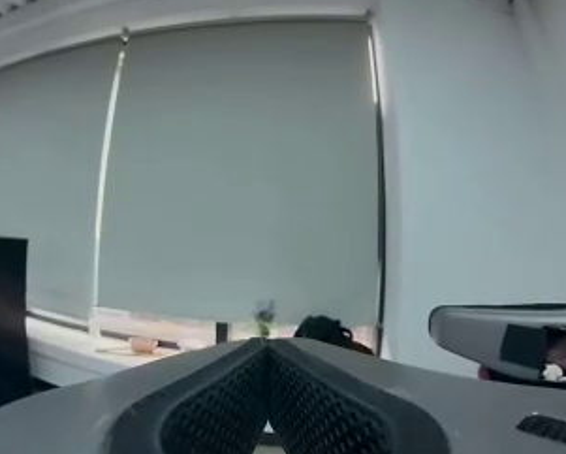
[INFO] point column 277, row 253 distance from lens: 155.0 cm
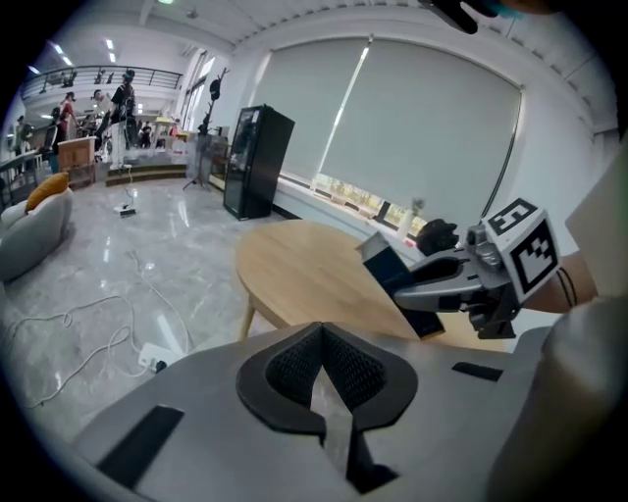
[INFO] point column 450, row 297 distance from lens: 11.6 cm
